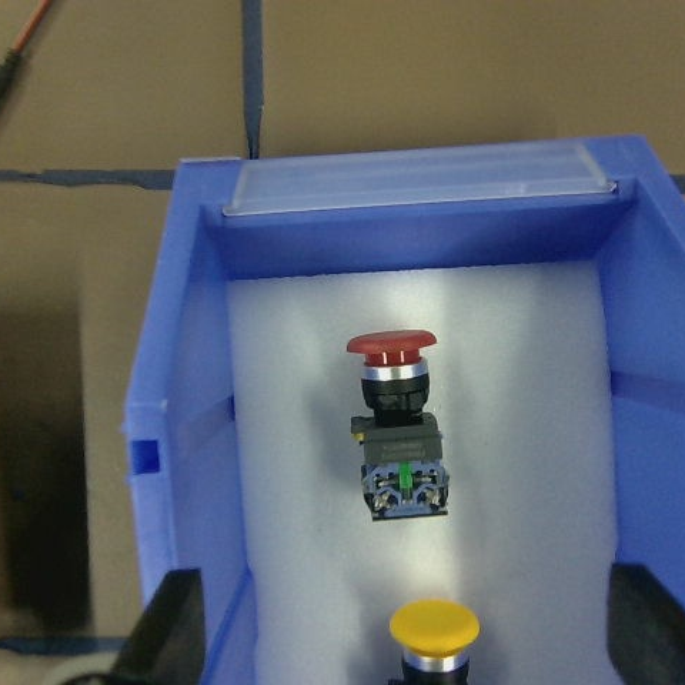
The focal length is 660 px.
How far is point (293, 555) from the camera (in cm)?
31.6
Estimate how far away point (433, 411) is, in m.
0.314
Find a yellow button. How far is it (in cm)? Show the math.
Position in the image: (437, 628)
Edges: (390, 628), (478, 628)
Size in pixels = 478 - 390 = 88 px
Real size ≈ 3.9 cm
Distance from the camera = focal length * real size / size in pixels = 660 * 3.9 / 88 = 29.2 cm
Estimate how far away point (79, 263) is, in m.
0.333
